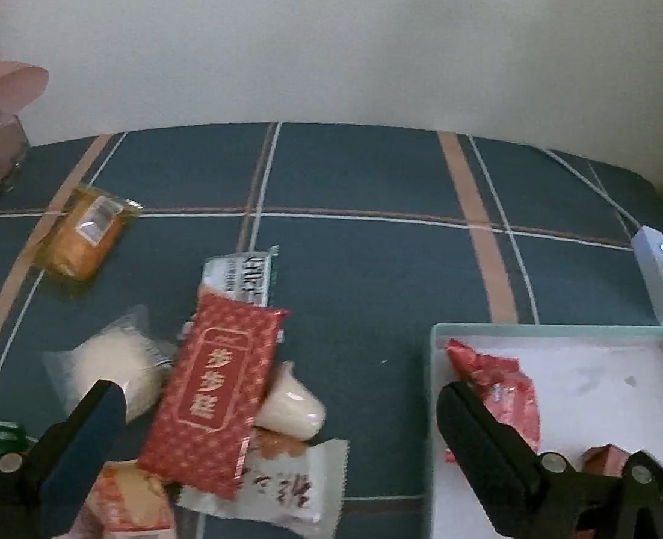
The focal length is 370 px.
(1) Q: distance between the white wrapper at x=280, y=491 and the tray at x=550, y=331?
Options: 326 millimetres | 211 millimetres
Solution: 211 millimetres
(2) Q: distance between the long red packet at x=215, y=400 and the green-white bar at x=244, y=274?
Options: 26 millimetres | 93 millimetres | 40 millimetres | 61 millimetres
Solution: 93 millimetres
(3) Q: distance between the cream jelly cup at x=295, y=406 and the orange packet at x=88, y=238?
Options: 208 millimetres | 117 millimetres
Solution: 208 millimetres
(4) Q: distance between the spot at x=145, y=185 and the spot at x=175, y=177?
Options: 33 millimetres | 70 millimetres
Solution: 33 millimetres
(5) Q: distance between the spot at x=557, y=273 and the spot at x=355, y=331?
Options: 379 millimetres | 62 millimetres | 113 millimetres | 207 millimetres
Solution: 207 millimetres
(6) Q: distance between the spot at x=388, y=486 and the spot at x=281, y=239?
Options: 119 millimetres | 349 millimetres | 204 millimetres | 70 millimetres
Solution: 204 millimetres
